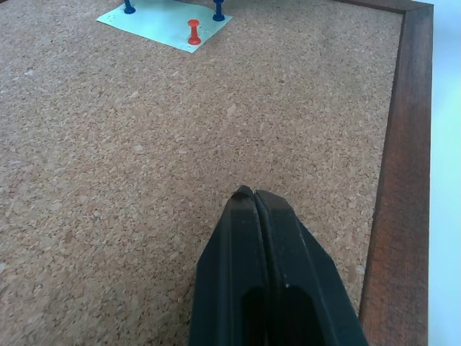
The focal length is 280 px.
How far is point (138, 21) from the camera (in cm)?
18.0
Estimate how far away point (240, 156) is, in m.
0.118
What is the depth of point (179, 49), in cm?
16.3
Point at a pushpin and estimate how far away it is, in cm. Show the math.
Location: (194, 30)
Edge pixels: (194, 19), (194, 45)
Apparent span = 45 − 19 = 26 px
Actual span ≈ 1.4 cm
Depth = focal length × actual span ÷ apparent span = 280 × 1.4 ÷ 26 = 15.1 cm
